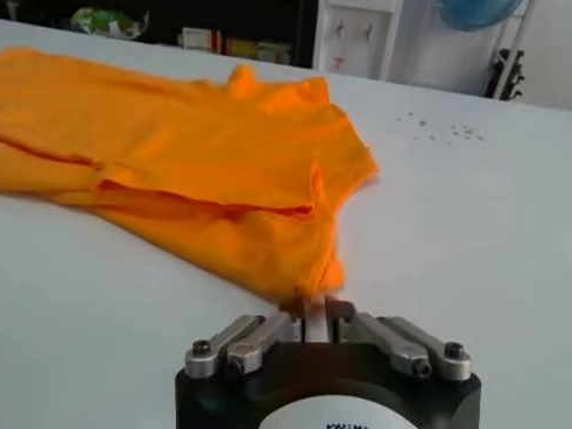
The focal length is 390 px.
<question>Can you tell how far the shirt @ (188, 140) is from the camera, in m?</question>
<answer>about 0.39 m</answer>
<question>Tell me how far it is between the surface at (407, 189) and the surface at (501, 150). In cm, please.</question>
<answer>about 17 cm</answer>
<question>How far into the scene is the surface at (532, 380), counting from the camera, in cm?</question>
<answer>about 21 cm</answer>
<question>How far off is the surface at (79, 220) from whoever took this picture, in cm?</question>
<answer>about 30 cm</answer>
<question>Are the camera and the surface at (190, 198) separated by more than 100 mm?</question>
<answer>yes</answer>
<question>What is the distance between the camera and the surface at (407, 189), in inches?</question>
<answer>about 14 in</answer>
